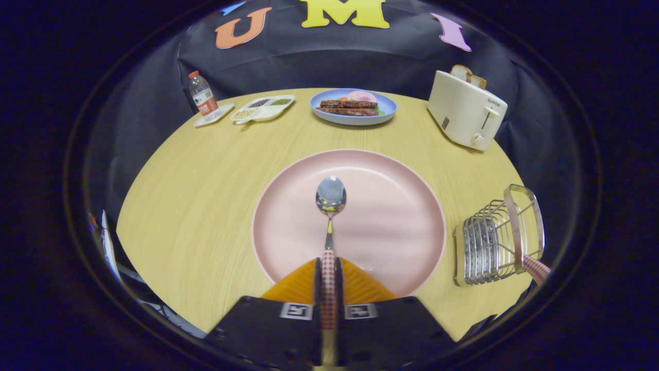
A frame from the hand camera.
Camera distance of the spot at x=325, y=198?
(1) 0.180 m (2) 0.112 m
1
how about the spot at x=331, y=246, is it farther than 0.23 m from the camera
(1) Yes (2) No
2
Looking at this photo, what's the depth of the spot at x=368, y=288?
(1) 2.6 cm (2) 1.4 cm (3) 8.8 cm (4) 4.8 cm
3
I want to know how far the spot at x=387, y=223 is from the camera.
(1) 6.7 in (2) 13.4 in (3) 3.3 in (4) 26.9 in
1
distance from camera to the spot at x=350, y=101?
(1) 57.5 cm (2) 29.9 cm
2
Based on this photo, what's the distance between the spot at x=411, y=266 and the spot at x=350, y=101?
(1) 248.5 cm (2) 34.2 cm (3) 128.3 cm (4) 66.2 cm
2
